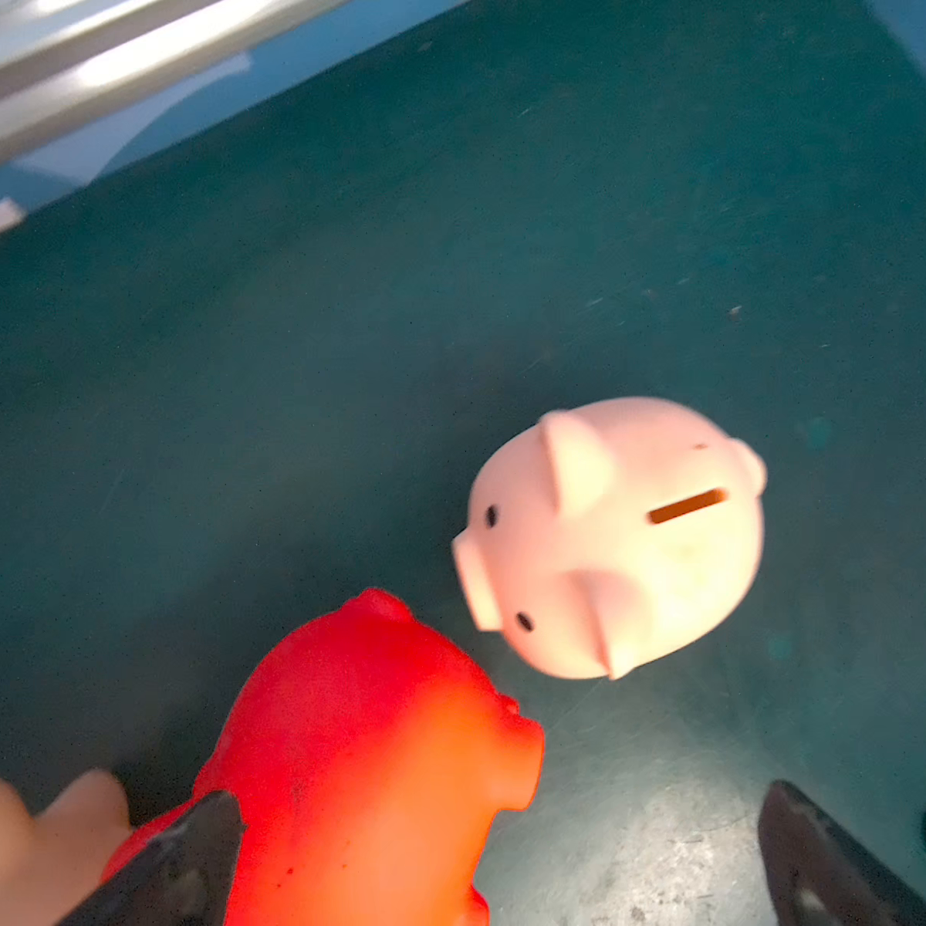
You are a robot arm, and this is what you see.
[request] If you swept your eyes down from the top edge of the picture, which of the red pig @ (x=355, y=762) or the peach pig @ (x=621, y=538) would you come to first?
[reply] the peach pig
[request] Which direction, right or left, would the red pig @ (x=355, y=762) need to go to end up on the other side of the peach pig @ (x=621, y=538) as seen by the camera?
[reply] right
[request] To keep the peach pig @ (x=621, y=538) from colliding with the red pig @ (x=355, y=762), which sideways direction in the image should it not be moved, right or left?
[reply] left
